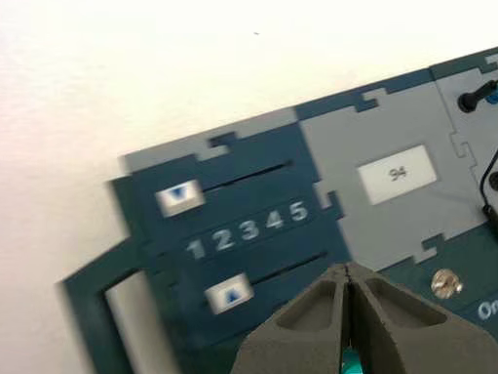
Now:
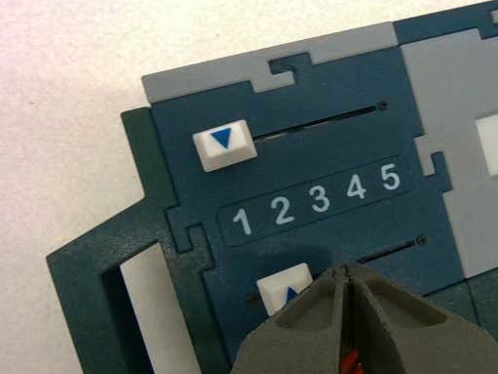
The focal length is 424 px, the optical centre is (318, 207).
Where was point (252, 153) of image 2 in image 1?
[201, 202]
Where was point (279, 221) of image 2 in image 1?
[221, 247]
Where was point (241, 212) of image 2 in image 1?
[194, 243]
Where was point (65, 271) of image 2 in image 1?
[69, 292]
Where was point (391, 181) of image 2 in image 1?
[298, 214]
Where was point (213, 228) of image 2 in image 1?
[176, 255]
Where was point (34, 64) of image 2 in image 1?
[34, 149]
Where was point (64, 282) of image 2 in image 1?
[69, 299]
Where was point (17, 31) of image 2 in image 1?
[20, 125]
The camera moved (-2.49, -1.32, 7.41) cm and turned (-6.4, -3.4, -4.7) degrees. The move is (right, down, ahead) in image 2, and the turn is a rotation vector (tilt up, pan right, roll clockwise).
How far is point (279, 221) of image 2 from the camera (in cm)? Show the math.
Same point in image 1: (221, 247)
Lens distortion: small
Corrected for the turn = (221, 247) rotated by (6.4, 3.4, 4.7) degrees = (246, 192)
Shift in x = 246 − 279 = -33 px
Pixels from centre = 246 − 318 = -72 px
Depth = (focal length × move right − pixels from centre × move ahead) / shift = (424 × (-2.49) − (-72) × 7.41) / (-33) = (-1055.76 − (-533.52)) / (-33) = -522.24 / (-33) = 15.8 cm
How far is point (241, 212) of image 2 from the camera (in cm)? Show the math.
Same point in image 1: (194, 243)
Lens distortion: small
Corrected for the turn = (194, 243) rotated by (6.4, 3.4, 4.7) degrees = (221, 186)
Shift in y = 186 − 212 = -26 px
Pixels from centre = 186 − 207 = -21 px
Depth = (focal length × move down − pixels from centre × move ahead) / shift = (424 × (-1.32) − (-21) × 7.41) / (-26) = (-559.68 − (-155.61)) / (-26) = -404.07 / (-26) = 15.5 cm
